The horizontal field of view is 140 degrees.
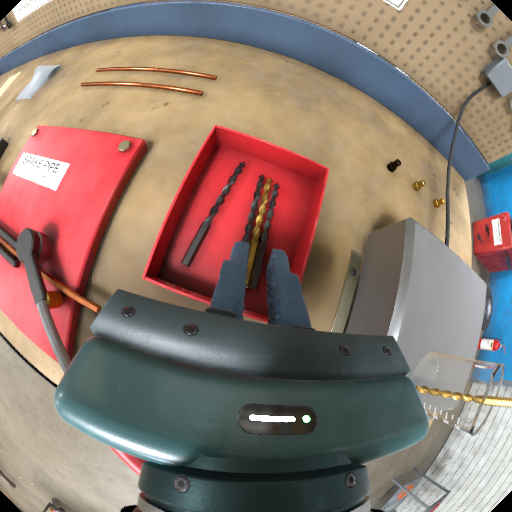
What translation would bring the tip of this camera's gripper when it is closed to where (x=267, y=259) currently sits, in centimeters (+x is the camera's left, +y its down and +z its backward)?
(-1.1, 0.3, -7.3)

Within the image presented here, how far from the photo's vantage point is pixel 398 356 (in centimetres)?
6.1

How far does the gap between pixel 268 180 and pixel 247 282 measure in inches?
4.69

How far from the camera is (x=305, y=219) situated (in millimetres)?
238

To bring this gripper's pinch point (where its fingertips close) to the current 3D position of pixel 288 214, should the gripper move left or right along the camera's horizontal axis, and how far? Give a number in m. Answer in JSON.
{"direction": "right", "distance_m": 0.036}

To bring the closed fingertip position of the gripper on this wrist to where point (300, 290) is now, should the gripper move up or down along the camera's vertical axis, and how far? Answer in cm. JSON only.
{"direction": "down", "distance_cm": 1.8}

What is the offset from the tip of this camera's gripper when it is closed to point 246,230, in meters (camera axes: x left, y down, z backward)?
(0.012, -0.028, -0.067)

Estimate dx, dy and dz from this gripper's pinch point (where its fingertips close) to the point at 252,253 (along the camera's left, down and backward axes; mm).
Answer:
(5, -4, -62)

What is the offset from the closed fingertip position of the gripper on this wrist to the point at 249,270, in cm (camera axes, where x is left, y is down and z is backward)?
(0.8, 1.4, -5.9)

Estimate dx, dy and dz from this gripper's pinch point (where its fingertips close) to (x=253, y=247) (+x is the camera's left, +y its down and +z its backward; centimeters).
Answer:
(0.4, -1.0, -6.3)

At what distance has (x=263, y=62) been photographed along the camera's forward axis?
0.929ft

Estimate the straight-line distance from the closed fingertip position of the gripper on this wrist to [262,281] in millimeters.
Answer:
74

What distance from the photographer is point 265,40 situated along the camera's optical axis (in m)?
0.27

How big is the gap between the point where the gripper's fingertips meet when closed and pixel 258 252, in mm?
66

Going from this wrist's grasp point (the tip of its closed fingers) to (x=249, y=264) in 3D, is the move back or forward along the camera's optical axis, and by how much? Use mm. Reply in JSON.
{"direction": "forward", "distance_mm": 60}

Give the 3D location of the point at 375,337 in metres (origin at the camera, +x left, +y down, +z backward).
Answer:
(-0.047, 0.032, -0.069)

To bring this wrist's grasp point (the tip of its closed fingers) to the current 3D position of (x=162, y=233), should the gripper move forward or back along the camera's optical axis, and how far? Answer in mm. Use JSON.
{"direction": "forward", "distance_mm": 25}

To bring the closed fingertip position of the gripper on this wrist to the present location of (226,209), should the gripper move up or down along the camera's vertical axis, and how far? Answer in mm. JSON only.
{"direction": "up", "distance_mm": 52}
